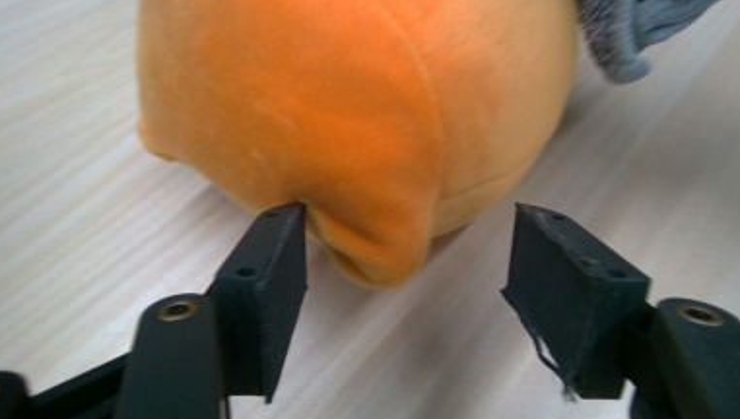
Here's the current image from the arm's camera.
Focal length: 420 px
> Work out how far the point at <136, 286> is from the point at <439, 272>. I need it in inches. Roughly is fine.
about 4 in
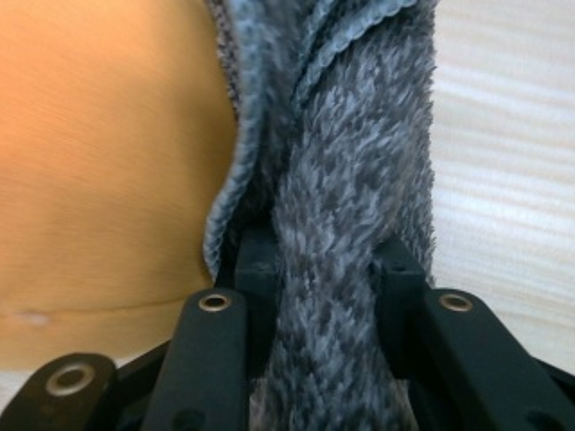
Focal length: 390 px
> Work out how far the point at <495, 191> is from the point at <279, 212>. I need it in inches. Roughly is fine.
about 5 in
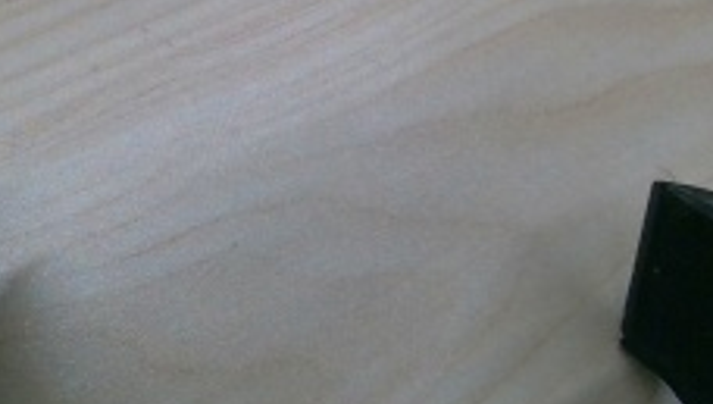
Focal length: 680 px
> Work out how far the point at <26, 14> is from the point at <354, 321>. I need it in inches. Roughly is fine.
about 3 in
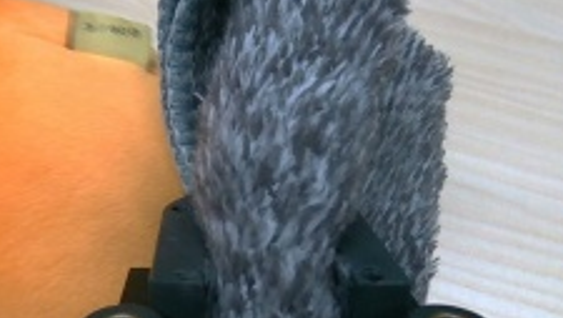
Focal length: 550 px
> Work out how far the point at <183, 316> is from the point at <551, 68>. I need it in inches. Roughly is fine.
about 12 in
